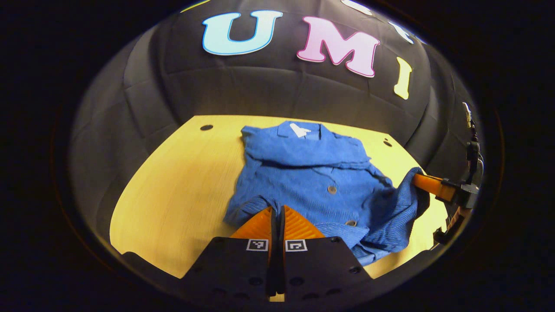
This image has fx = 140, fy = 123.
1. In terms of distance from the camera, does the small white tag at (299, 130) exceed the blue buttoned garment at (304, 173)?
yep
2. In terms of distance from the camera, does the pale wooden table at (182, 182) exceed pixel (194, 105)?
nope
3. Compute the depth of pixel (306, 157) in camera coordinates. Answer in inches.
12.5 in from the camera.
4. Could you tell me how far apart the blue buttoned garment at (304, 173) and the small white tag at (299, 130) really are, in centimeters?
Around 26.4 cm.
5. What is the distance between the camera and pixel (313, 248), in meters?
About 0.063 m.
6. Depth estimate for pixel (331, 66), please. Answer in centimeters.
41.9 cm, roughly.
